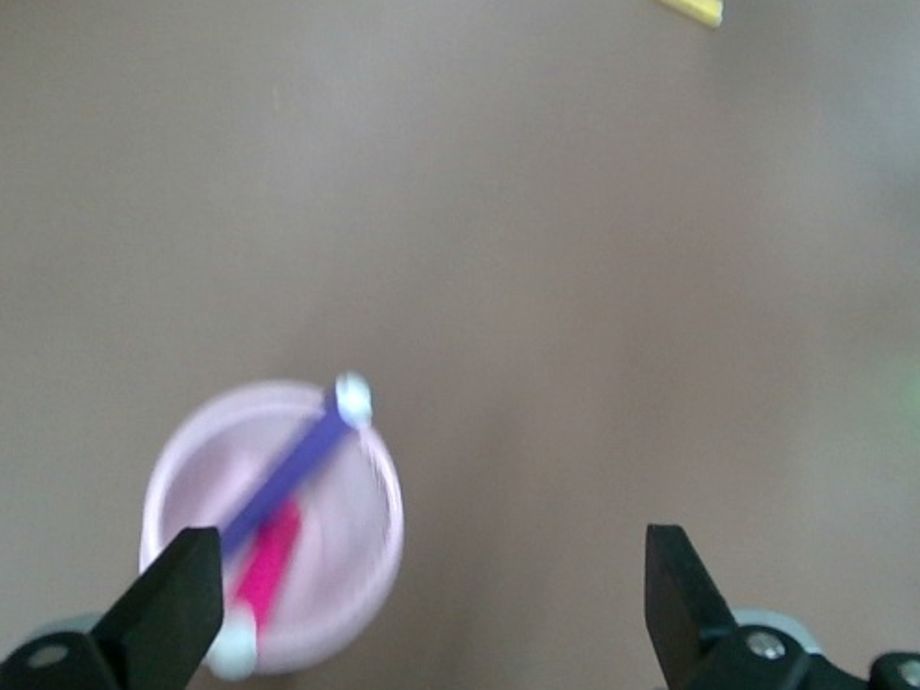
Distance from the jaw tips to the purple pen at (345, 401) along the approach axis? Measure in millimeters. About 112 millimeters.
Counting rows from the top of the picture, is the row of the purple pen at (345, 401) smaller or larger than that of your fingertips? Smaller.
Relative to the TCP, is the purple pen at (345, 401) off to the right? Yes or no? No.
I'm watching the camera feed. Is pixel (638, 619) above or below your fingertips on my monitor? Below.
